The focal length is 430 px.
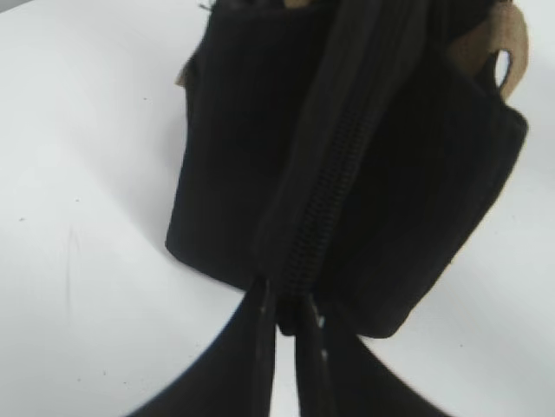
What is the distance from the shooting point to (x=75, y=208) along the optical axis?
0.938 ft

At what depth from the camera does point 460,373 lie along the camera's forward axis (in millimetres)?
264

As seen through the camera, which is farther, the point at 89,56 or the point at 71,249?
the point at 89,56

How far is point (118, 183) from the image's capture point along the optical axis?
0.298m

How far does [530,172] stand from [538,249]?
0.222 feet

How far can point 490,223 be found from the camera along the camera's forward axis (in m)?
0.318

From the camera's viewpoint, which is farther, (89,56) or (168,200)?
(89,56)

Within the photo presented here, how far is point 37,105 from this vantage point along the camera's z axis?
0.323 m

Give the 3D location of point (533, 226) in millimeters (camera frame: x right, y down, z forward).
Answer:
(191, 24, 321)

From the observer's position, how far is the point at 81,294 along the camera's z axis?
259 millimetres

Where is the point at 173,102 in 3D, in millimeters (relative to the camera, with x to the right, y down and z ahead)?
(-83, -73, 338)

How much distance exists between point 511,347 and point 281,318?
9.29 inches

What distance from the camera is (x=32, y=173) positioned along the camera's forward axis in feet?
0.968

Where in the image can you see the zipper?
(333, 188)

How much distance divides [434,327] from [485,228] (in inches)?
3.51

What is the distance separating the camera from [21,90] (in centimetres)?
32.8

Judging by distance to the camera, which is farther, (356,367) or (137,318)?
(137,318)

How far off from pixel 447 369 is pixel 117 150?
0.869 feet
